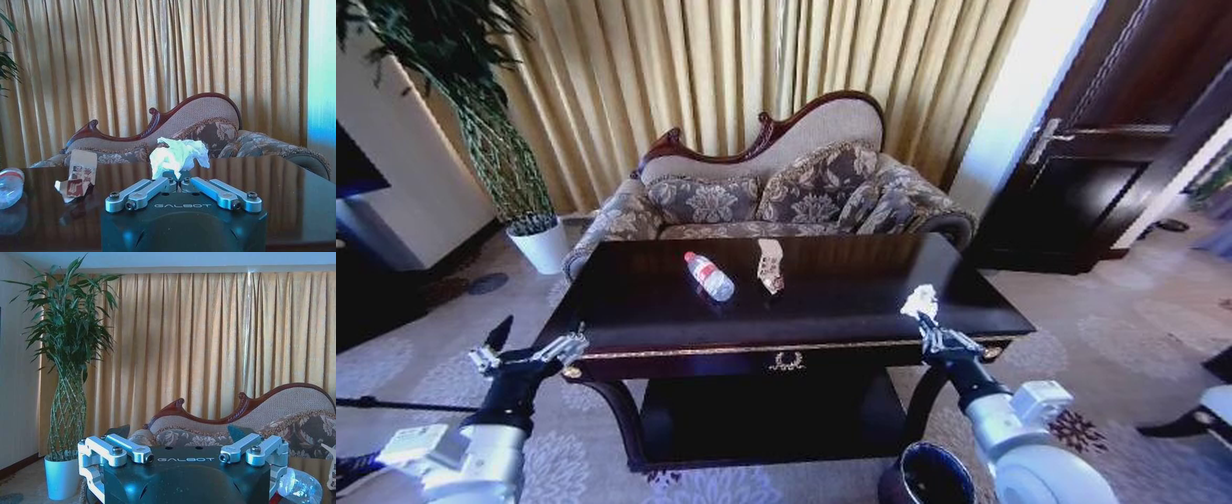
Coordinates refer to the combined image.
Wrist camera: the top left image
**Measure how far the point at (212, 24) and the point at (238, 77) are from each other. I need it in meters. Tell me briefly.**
The point at (212, 24) and the point at (238, 77) sit about 0.666 meters from each other.

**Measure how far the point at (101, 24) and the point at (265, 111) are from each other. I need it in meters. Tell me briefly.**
The point at (101, 24) and the point at (265, 111) sit about 2.148 meters from each other.

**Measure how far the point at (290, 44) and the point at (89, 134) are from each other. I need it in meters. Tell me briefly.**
The point at (290, 44) and the point at (89, 134) sit about 2.415 meters from each other.

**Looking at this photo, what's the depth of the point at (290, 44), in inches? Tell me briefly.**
From the lens, the point at (290, 44) is about 92.4 inches away.

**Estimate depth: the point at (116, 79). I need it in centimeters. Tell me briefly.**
From where the picture was taken, the point at (116, 79) is about 238.0 centimeters away.

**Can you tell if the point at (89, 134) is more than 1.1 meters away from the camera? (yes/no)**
Yes.

